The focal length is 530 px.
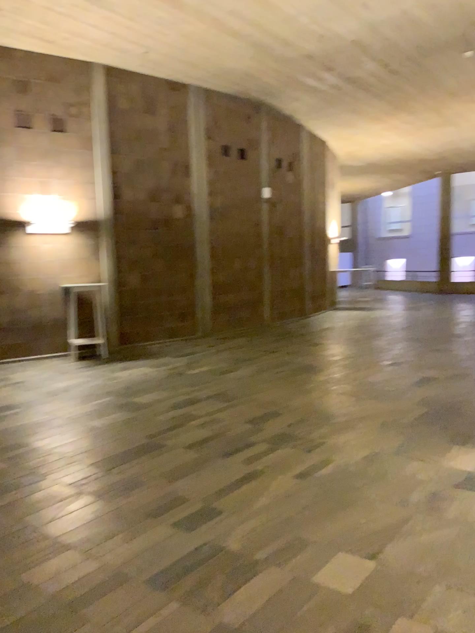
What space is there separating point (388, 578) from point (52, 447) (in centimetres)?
274

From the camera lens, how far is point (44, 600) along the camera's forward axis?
88.4 inches

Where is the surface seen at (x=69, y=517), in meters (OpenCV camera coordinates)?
(-0.94, 1.17, 2.97)

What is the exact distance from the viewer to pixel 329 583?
231cm

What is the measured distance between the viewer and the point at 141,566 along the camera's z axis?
2.48 metres

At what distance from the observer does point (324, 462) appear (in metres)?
3.68

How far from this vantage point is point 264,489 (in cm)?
328

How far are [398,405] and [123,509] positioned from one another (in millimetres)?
2853

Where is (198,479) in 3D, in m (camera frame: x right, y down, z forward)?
(-0.25, 1.11, 3.44)

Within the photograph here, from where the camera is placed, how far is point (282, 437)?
4.19m

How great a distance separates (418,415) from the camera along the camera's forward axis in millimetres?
4602

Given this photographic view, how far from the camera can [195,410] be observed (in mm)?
4973

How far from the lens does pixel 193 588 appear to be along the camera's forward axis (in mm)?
2297

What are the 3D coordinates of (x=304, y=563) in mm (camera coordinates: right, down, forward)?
(317, 1190, 2465)

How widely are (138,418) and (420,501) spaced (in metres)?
2.62
